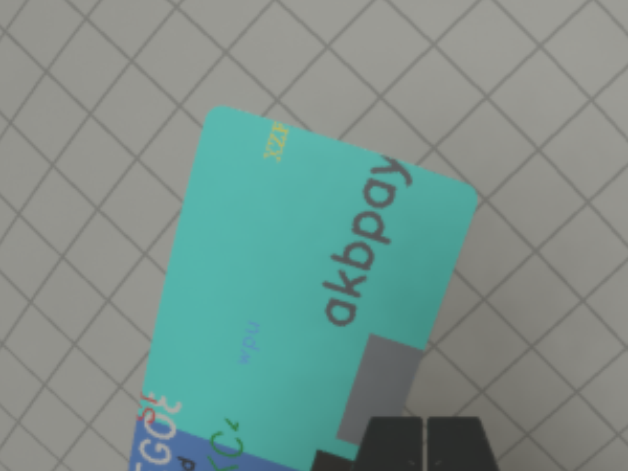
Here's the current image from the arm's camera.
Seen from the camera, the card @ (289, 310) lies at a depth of fifteen centimetres.
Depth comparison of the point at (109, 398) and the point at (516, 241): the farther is the point at (109, 398).
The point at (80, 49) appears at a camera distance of fifteen centimetres.
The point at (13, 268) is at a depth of sixteen centimetres.
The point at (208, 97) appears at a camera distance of fifteen centimetres.
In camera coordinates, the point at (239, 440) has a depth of sixteen centimetres.
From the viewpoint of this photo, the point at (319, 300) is fifteen centimetres away.
